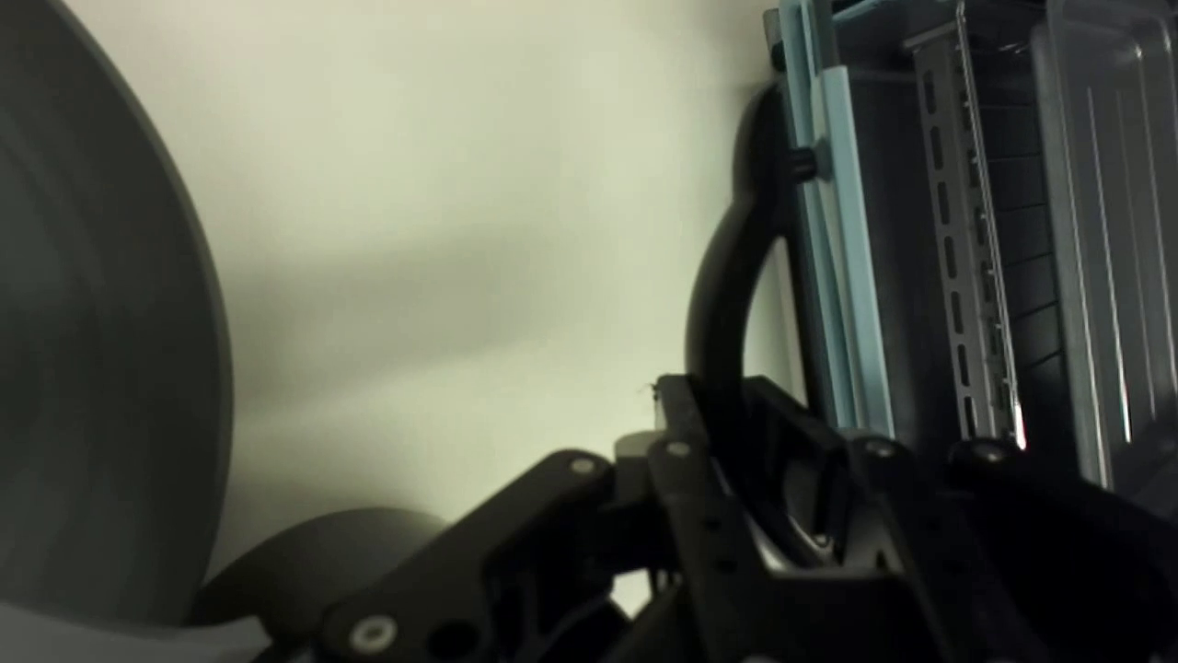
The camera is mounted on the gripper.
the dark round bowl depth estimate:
15.9 centimetres.
